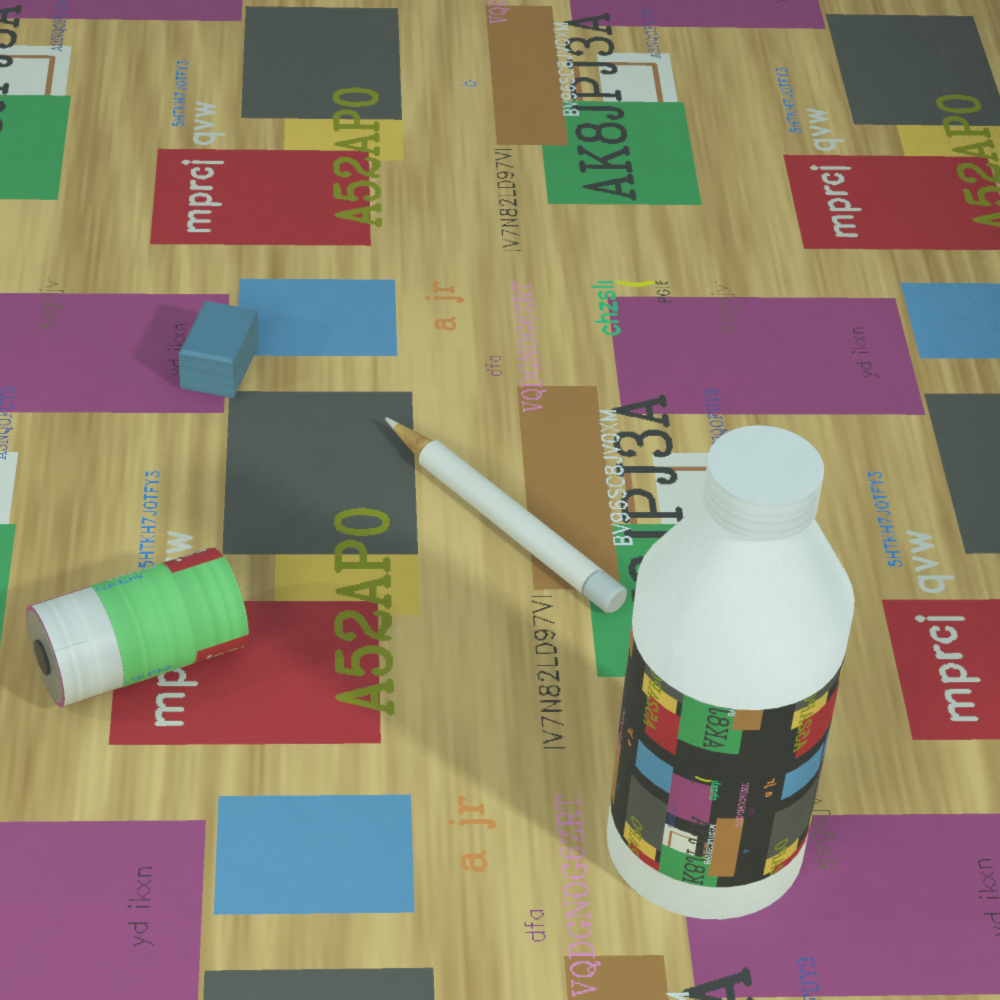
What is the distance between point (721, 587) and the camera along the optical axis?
658mm

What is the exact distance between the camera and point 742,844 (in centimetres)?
71.1

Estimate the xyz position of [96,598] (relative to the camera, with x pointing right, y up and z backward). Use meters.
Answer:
(-0.123, -0.030, -0.771)

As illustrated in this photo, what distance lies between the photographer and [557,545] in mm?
829

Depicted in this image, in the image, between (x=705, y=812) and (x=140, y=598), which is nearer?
(x=705, y=812)

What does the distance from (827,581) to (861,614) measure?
16.4cm

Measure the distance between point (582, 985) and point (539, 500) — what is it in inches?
7.85

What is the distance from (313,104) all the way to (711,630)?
1.413ft

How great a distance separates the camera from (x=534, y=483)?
0.866 m

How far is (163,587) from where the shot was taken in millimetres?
776

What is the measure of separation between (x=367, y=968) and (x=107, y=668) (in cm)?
12.6

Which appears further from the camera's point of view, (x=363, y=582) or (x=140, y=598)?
(x=363, y=582)

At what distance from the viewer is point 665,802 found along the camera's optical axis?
707 millimetres

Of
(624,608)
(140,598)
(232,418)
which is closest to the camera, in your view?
(140,598)

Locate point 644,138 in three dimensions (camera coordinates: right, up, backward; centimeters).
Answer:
(5.8, 14.5, -101.6)

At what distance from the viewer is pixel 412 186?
3.234 feet

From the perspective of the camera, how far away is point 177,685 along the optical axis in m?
0.791
